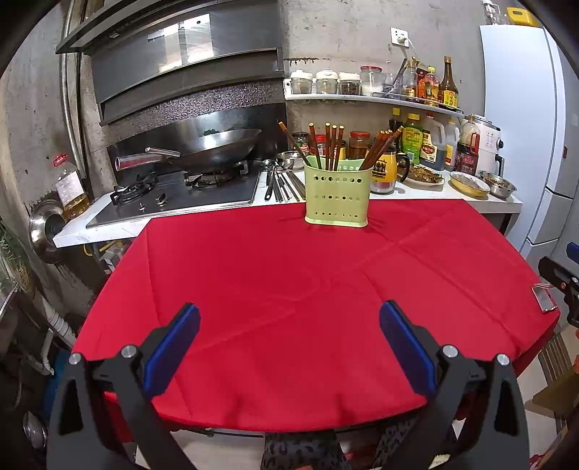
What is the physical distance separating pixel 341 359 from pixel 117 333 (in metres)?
0.36

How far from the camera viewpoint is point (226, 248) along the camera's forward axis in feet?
1.45

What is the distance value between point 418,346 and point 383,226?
0.44 meters

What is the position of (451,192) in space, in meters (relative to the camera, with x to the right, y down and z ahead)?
(0.575, -0.179, 0.620)

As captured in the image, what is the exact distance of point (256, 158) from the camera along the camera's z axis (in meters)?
0.92

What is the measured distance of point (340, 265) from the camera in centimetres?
38.2

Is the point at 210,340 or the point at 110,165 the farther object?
the point at 110,165

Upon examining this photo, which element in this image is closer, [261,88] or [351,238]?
[351,238]

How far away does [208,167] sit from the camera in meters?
0.63

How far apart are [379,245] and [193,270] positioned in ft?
1.19

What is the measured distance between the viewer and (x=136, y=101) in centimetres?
66.7

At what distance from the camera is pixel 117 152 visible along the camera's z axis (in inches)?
32.46

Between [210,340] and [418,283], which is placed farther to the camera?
[418,283]

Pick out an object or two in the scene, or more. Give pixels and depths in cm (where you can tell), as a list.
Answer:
- wok [217,145]
- red tablecloth [290,275]: 37.2 cm
- gas stove [181,192]: 70.8 cm
- green perforated utensil holder [337,197]: 44.9 cm

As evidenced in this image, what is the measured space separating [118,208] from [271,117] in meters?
0.73

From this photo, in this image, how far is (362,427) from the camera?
17.9cm

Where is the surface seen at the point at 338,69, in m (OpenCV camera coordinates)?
(0.204, -0.711, 0.687)

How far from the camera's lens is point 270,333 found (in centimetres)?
28.5
